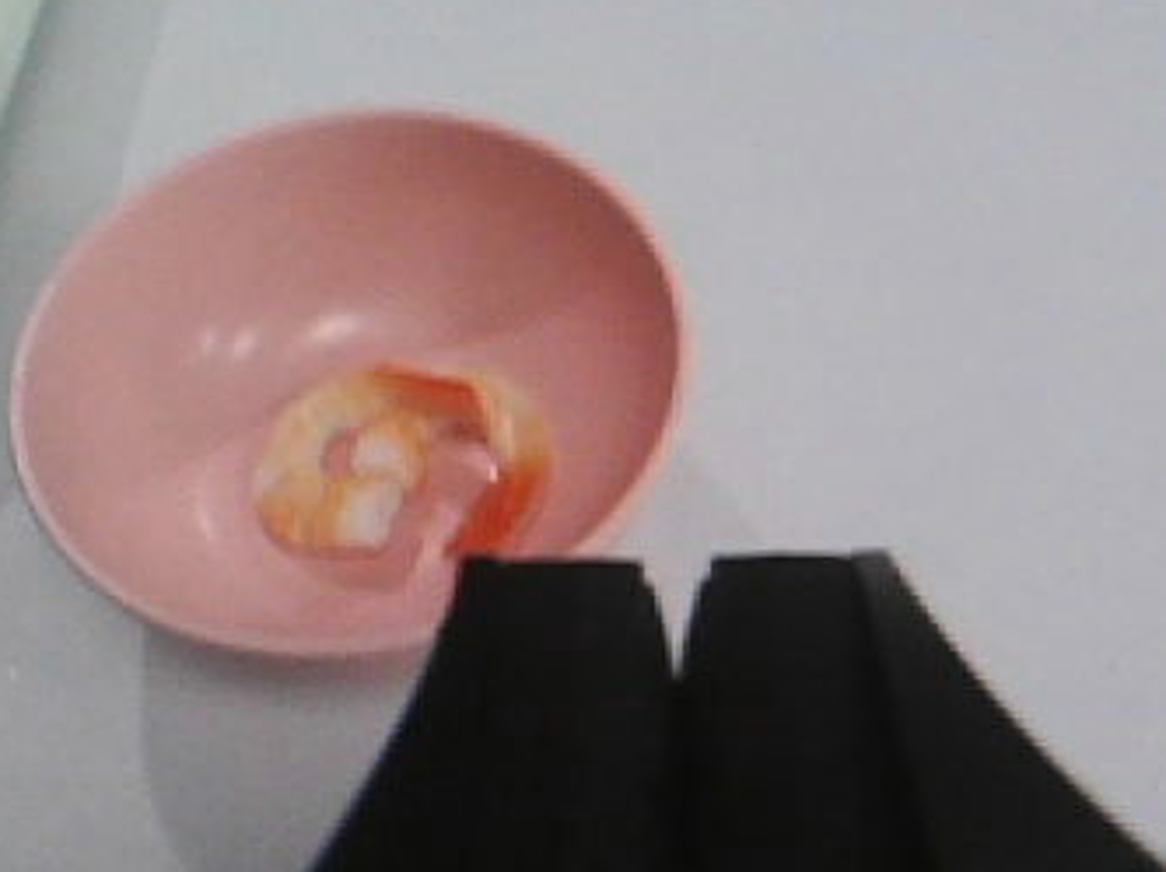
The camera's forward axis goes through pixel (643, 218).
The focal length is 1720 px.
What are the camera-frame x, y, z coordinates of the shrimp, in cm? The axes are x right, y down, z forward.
[-6.4, 5.6, 37.5]

